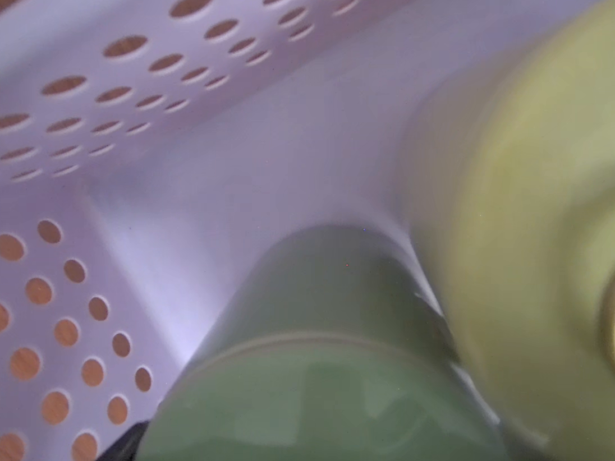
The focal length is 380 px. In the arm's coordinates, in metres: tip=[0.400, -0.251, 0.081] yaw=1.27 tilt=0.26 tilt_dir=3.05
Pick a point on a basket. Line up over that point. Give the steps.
Basket: at (47, 203)
Going straight down, the gripper lands at: (343, 308)
Gap right in the picture: about -0.108 m
Gap up in the picture: about 0.045 m
Picture right, in the arm's axes = (cos(yaw), sin(yaw)) = (cos(1.27), sin(1.27)) = (0.296, 0.955)
Picture up, in the arm's axes = (-sin(yaw), cos(yaw)) = (-0.955, 0.296)
Move = gap right * picture right + gap up * picture up = -0.108 * (0.296, 0.955) + 0.045 * (-0.955, 0.296) = (-0.075, -0.090) m
New position = tip + move = (0.400, -0.251) + (-0.075, -0.090) = (0.325, -0.341) m
Length of the move = sqrt((-0.075)^2 + (-0.090)^2) = 0.117 m
Lined up to begin with (within 0.02 m)? 0.117 >= 0.02, so no
